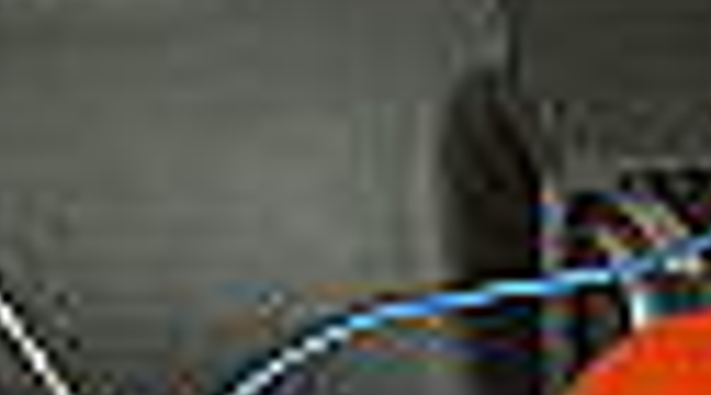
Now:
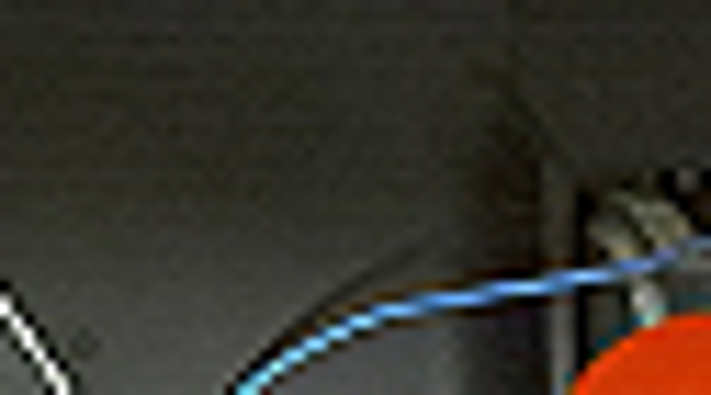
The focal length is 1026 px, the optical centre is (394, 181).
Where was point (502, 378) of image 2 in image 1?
[500, 378]
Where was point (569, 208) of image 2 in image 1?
[565, 209]
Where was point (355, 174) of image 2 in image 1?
[352, 176]
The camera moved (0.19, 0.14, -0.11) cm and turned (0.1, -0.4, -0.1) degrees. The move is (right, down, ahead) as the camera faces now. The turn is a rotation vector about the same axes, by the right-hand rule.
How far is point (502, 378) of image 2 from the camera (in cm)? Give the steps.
In image 1: (500, 378)
Lens distortion: small
Corrected for the turn = (500, 378) rotated by (-0.1, 0.4, 0.1) degrees = (507, 380)
Parallax in x = 507 - 502 = 5 px, too small to triangulate
Depth by eye ≈ 40.7 cm
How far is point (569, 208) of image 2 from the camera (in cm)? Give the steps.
In image 1: (565, 209)
Lens distortion: small
Corrected for the turn = (565, 209) rotated by (-0.1, 0.4, 0.1) degrees = (572, 211)
Parallax in x = 572 - 569 = 3 px, too small to triangulate
Depth by eye ≈ 38.5 cm
